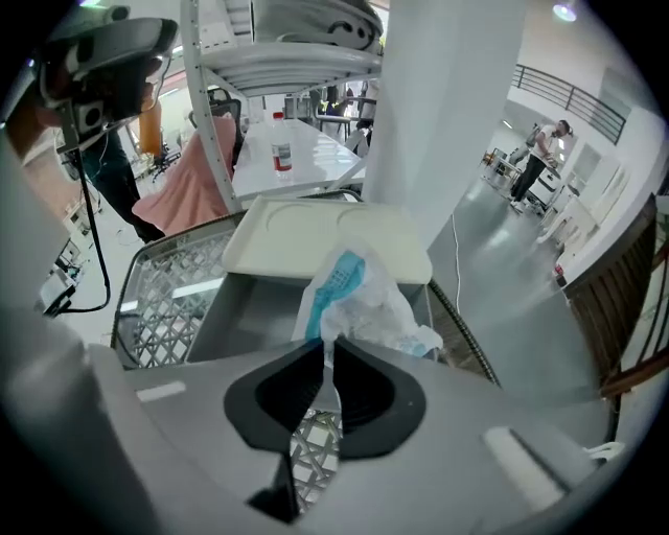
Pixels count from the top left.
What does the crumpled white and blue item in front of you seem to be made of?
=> It seems to be made of thin plastic.
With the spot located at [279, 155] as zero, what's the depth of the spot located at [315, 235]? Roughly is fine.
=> -25 centimetres
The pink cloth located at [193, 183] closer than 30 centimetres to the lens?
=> No
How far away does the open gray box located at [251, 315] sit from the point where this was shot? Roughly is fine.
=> 21 centimetres
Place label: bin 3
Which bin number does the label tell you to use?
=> Bin 3
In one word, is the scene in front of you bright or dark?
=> Bright
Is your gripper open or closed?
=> Nearly closed
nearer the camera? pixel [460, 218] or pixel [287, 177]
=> Pixel [287, 177]
